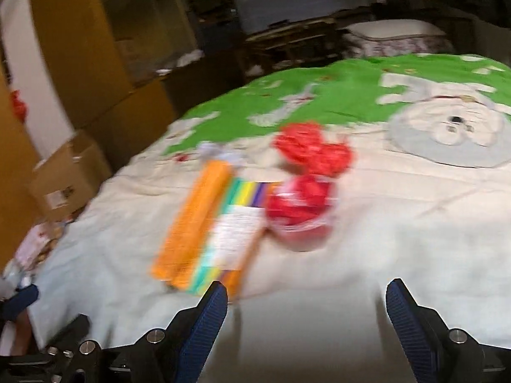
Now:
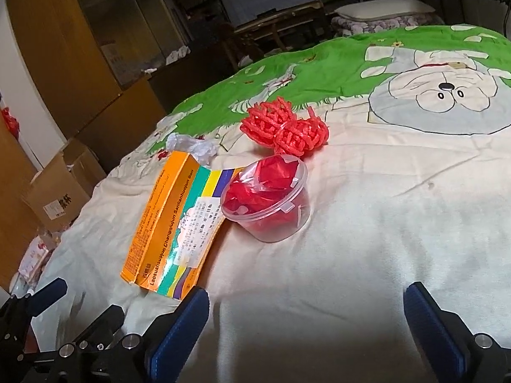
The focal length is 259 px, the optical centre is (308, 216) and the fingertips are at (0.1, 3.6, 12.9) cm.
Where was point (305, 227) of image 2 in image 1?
[336, 240]
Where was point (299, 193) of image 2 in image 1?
[332, 210]
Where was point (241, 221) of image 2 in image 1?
[282, 231]
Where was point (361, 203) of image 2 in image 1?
[384, 222]
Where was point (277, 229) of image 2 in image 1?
[310, 239]
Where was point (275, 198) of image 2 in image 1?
[311, 213]
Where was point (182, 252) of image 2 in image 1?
[215, 254]
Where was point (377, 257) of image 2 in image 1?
[396, 267]
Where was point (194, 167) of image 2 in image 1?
[227, 177]
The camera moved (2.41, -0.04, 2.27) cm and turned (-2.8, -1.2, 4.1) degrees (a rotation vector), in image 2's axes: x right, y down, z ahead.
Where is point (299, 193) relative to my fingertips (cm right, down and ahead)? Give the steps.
In image 1: (332, 210)
Lens distortion: small
Without the rotation = (332, 210) rotated by (2.8, 1.2, -4.1) degrees = (337, 195)
Shift in x = 337 - 299 = 38 px
Pixels from centre = 337 - 308 = 29 px
Depth = (focal length * move right - pixels from centre * move ahead) / shift = (259 * 2.41 - 29 * 2.27) / 38 = (624.19 - 65.83) / 38 = 558.36 / 38 = 14.7 cm
Right of the camera = (x - centre x) * depth / focal length = (299 - 308) * 14.7 / 259 = -0.5 cm
Down from the camera = (y - centre y) * depth / focal length = (193 - 216) * 14.7 / 259 = -1.3 cm
From the fingertips = (right, down, depth) - fingertips = (-0.5, -1.3, 14.7) - (0.1, 3.6, 12.9) = (-0.6, -4.9, 1.8) cm
Is that point where the fingertips would close? no
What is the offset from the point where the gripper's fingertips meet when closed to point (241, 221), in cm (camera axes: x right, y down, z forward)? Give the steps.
In image 1: (282, 231)
Lens distortion: small
Without the rotation = (282, 231) rotated by (2.8, 1.2, -4.1) degrees = (288, 220)
Shift in x = 288 - 241 = 47 px
Pixels from centre = 288 - 308 = -20 px
Depth = (focal length * move right - pixels from centre * move ahead) / shift = (259 * 2.41 - (-20) * 2.27) / 47 = (624.19 - (-45.4)) / 47 = 669.59 / 47 = 14.2 cm
Right of the camera = (x - centre x) * depth / focal length = (241 - 308) * 14.2 / 259 = -3.7 cm
Down from the camera = (y - centre y) * depth / focal length = (221 - 216) * 14.2 / 259 = 0.3 cm
From the fingertips = (right, down, depth) - fingertips = (-3.7, 0.3, 14.2) - (0.1, 3.6, 12.9) = (-3.8, -3.3, 1.3) cm
Is that point where the fingertips would close? no
